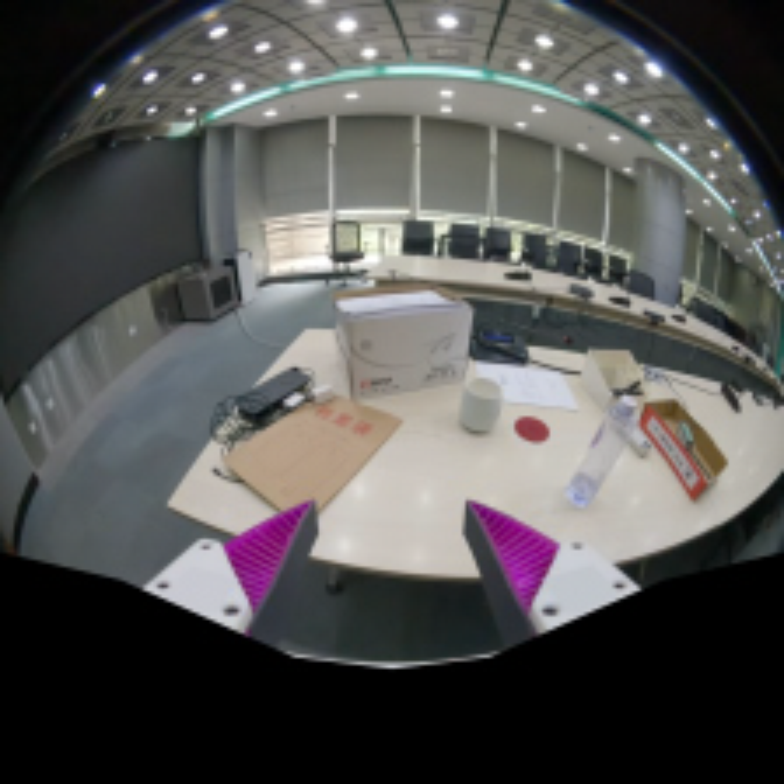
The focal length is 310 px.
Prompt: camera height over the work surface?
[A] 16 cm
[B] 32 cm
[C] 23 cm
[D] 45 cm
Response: D

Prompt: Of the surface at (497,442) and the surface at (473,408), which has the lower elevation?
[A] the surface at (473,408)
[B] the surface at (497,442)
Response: B

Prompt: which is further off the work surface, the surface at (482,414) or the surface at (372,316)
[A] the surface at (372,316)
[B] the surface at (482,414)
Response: A

